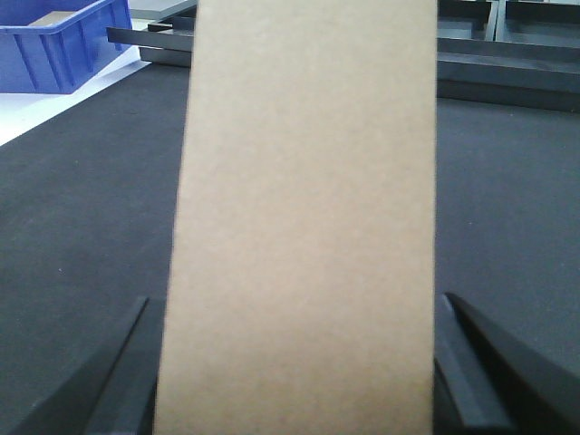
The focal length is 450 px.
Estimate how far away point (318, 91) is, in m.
0.094
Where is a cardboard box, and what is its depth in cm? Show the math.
Position in the image: (299, 227)
Edges: (176, 215), (434, 219)
Size in pixels = sqrt((434 - 176)^2 + (219 - 215)^2) = 258 px
Actual size: about 5.1 cm
Depth = focal length * actual size / size in pixels = 450 * 5.1 / 258 = 8.9 cm
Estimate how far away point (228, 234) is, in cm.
8.9
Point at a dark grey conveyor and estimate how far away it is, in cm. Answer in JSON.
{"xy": [82, 200], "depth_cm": 71.1}
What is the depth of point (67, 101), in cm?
103.7
